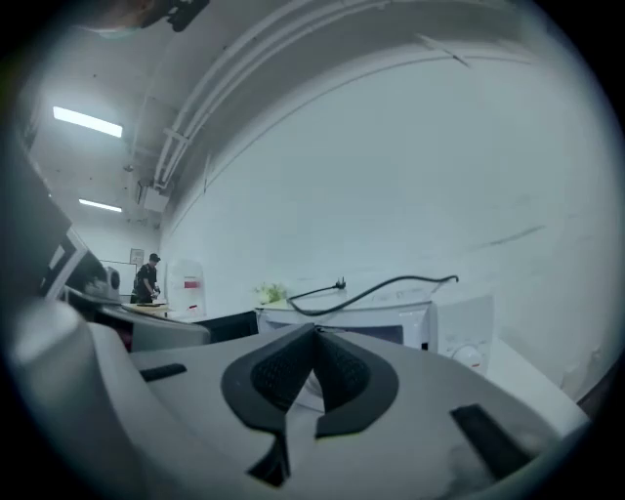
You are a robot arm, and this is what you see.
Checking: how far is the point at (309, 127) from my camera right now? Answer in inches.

Roughly 30.7 in.

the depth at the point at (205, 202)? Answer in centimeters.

Roughly 143.7 cm.

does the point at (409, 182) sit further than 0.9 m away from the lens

No.

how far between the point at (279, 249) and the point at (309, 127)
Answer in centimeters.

Roughly 78.6 cm.

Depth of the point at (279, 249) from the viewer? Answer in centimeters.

Roughly 76.5 cm.

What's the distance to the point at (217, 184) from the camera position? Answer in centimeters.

Roughly 132.9 cm.

